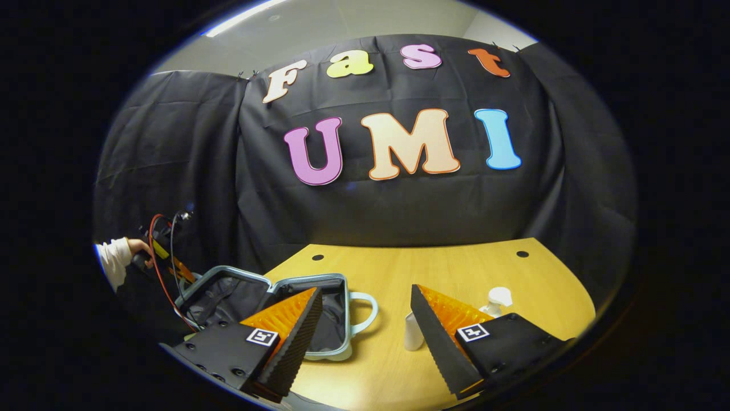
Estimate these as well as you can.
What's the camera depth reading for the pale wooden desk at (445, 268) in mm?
Around 582 millimetres.
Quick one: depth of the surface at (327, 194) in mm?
The depth is 838 millimetres.
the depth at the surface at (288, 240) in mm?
Maybe 1014 millimetres.
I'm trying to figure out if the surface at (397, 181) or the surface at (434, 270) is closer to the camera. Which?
The surface at (434, 270) is nearer the lens.
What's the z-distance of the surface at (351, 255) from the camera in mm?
About 810 millimetres.
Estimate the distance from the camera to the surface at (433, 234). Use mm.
About 756 millimetres from the camera.
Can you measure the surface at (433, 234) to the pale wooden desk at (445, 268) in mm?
The distance is about 212 millimetres.
